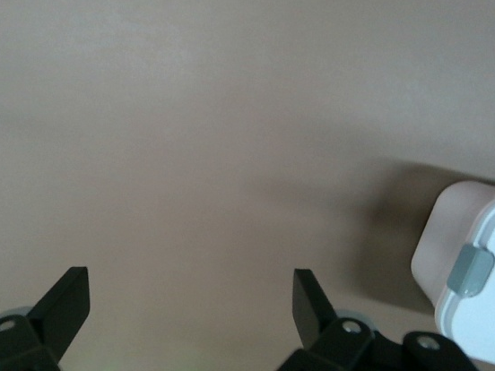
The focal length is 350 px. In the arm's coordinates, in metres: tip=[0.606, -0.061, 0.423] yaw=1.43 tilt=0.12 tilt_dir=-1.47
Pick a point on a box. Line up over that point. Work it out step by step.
Box: pixel (459, 240)
Spot straight below the gripper: (236, 167)
Offset right in the image ≈ 0.297 m
Offset up in the image ≈ -0.084 m
Image right, in the arm's axes = (cos(yaw), sin(yaw)) = (cos(1.43), sin(1.43)) = (0.140, 0.990)
Image up, in the arm's axes = (-sin(yaw), cos(yaw)) = (-0.990, 0.140)
Move = offset right × image right + offset up × image up = 0.297 × (0.140, 0.990) + (-0.084) × (-0.990, 0.140) = (0.125, 0.282) m
Target = tip + move = (0.606, -0.061) + (0.125, 0.282) = (0.731, 0.221) m
Distance to move = √(0.125² + 0.282²) = 0.308 m
Lined up before the move (within 0.02 m)? 0.308 ≥ 0.02, so no
